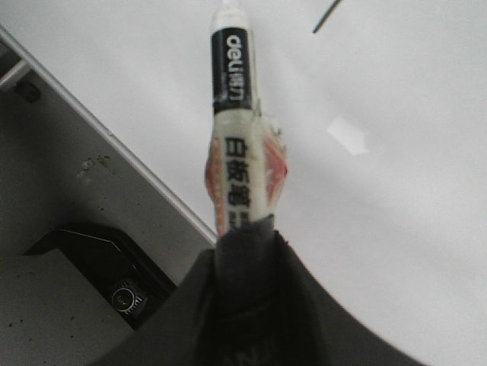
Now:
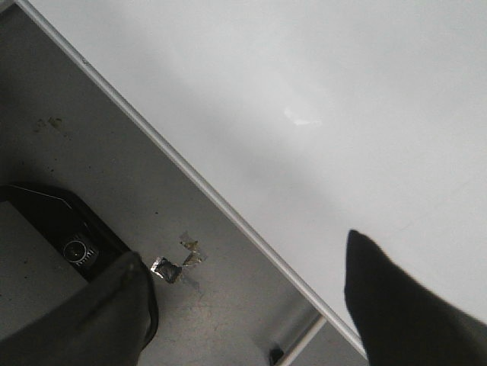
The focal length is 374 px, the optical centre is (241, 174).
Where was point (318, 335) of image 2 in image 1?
out of view
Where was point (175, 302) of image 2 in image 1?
hidden
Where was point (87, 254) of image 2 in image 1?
[135, 302]
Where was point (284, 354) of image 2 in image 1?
out of view
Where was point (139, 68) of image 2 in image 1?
[169, 142]
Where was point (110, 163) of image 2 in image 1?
[157, 199]
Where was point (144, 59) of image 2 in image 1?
[173, 133]
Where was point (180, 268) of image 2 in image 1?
hidden
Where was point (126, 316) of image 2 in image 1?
on the gripper
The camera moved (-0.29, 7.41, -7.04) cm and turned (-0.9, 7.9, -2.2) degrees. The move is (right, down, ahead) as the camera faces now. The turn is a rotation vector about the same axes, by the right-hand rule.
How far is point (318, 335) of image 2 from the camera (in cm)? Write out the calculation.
Same point in image 1: out of view, so can't triangulate
Depth: about 101.8 cm
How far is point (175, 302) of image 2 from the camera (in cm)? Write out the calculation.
Same point in image 1: hidden, so can't triangulate
Depth: about 103.8 cm
